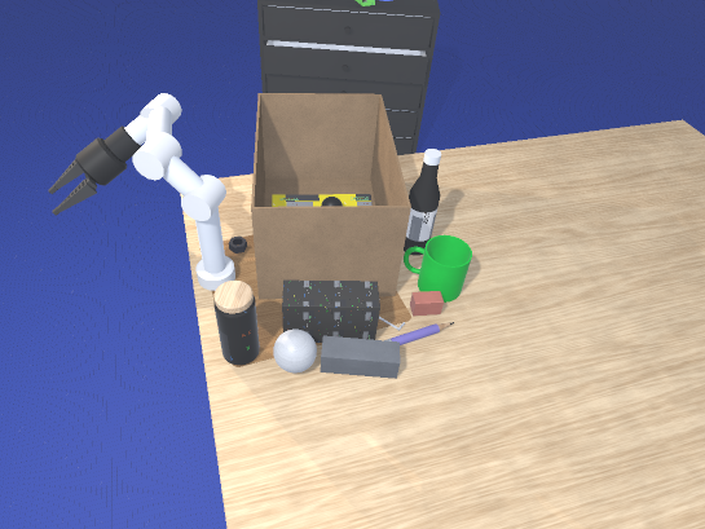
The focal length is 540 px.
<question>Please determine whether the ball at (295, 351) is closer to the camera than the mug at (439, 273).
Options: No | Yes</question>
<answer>Yes</answer>
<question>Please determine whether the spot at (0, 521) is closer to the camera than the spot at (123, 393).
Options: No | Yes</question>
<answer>Yes</answer>
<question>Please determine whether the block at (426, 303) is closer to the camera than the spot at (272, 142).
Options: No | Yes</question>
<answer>Yes</answer>
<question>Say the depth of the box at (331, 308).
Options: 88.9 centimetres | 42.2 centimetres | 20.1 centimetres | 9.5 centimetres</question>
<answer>88.9 centimetres</answer>
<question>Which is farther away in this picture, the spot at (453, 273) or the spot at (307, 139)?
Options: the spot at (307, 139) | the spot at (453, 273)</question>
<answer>the spot at (307, 139)</answer>
